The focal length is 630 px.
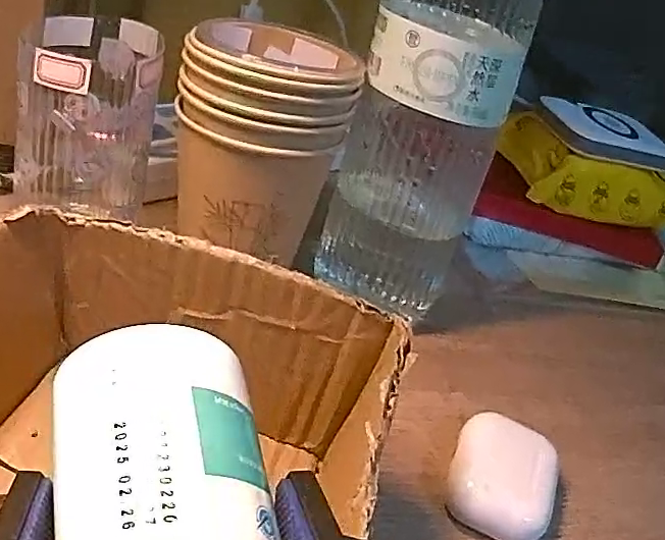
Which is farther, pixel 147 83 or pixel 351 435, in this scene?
pixel 147 83

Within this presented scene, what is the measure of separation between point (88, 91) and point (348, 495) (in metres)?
0.169

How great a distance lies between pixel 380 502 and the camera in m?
0.217

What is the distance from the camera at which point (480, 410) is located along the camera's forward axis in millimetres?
272

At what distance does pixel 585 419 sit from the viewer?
0.952 ft

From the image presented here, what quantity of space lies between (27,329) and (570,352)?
0.274 m

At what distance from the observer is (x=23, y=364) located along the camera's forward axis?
0.636 feet

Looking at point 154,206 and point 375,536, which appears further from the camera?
point 154,206

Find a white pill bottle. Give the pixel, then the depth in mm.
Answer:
(162,523), 90 mm

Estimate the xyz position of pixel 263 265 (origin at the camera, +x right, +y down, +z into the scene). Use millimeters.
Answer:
(-21, -1, 188)

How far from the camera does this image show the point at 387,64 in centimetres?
23.6

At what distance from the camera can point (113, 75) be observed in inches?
8.60

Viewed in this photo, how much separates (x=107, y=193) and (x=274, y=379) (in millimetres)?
110

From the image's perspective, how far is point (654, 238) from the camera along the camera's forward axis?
0.410 meters

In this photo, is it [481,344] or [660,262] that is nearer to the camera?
[481,344]

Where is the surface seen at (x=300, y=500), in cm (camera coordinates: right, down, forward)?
(-0.4, 4.0, 10.6)

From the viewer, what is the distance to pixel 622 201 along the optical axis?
1.263 ft

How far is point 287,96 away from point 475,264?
19.1 centimetres
